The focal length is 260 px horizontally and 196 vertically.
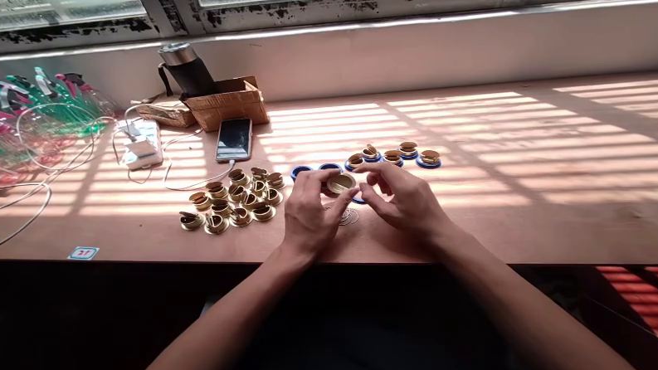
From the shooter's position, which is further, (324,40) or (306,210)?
(324,40)

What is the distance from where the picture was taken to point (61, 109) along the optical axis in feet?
2.05

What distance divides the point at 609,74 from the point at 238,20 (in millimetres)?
985

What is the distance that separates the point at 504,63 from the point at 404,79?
0.24 metres

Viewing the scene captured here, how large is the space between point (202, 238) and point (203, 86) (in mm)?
440

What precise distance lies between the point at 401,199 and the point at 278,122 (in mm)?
453

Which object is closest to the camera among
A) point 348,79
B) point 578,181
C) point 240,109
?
point 578,181

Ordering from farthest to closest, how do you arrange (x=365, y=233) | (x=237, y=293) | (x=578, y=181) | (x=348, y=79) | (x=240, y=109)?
(x=348, y=79), (x=240, y=109), (x=578, y=181), (x=365, y=233), (x=237, y=293)

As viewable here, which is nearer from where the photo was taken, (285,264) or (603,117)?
(285,264)

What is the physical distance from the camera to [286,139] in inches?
23.82

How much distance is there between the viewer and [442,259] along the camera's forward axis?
353 mm

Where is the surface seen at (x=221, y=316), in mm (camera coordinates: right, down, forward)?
(-123, 196, 301)

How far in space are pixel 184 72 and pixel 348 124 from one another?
0.40 meters

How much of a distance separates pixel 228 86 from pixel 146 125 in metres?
0.28

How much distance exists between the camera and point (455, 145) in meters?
0.55

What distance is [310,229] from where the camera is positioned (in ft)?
1.12

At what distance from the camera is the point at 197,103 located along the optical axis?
0.55 m

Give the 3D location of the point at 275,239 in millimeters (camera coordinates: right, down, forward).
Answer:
(-86, 112, 410)

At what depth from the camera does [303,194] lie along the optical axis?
0.34 metres

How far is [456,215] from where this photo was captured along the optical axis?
43.1 centimetres

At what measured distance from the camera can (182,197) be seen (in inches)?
18.64

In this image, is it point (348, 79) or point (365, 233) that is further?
point (348, 79)

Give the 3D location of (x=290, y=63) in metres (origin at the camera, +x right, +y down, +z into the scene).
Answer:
(-0.100, -0.417, 0.633)
